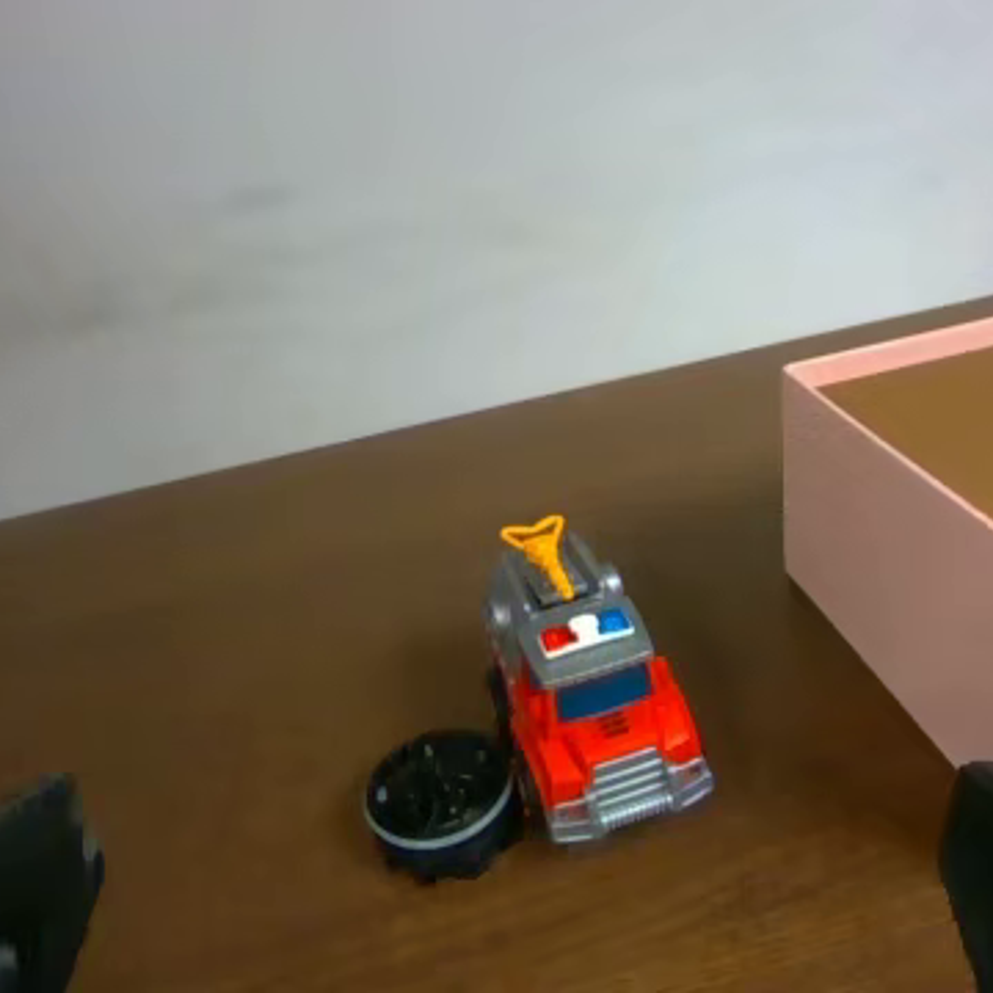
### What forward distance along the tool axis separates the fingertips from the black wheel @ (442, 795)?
15.9 centimeters

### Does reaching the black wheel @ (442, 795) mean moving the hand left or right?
left

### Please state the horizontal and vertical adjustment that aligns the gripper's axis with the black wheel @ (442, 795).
2.8 centimeters left, 15.3 centimeters down

